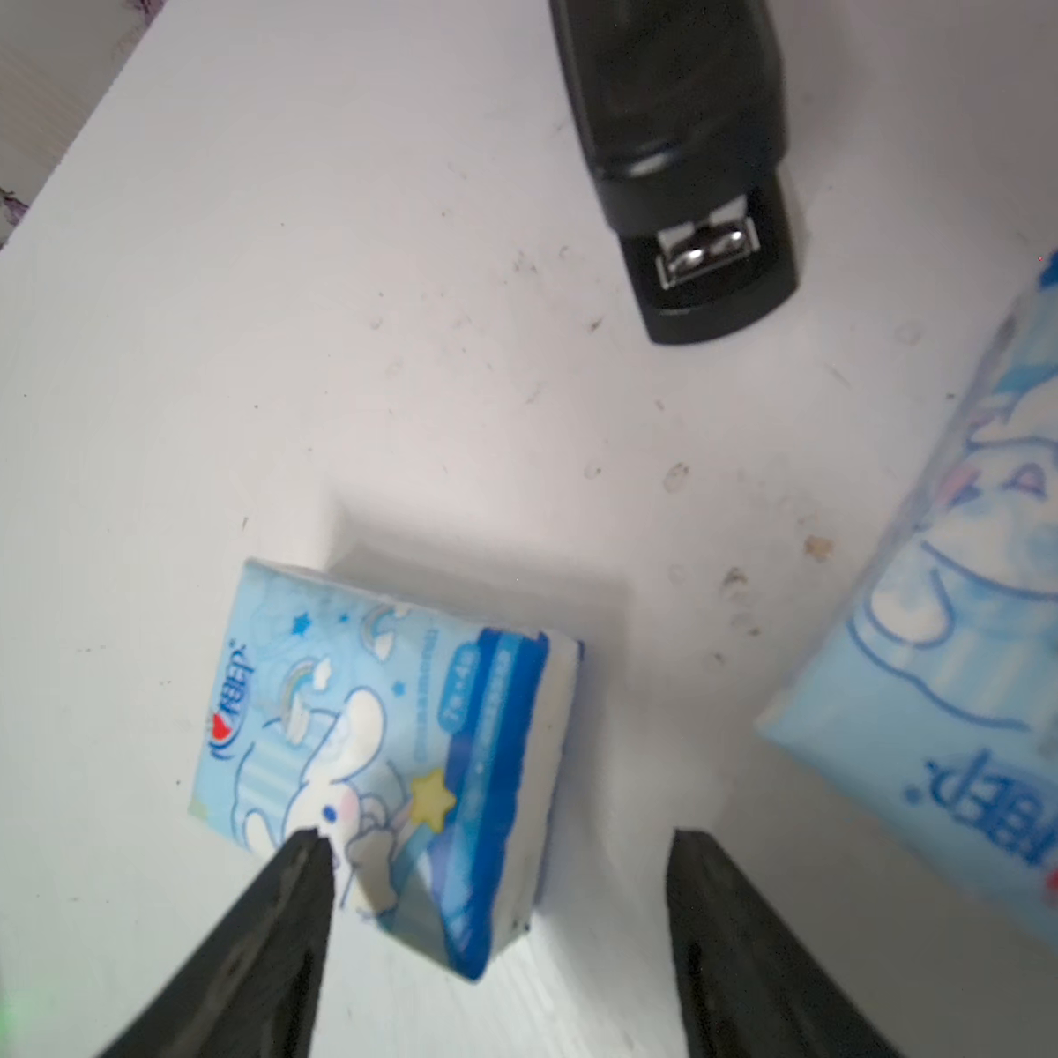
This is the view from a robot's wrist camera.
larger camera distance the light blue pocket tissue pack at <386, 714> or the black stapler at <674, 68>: light blue pocket tissue pack
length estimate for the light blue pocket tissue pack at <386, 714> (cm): 7
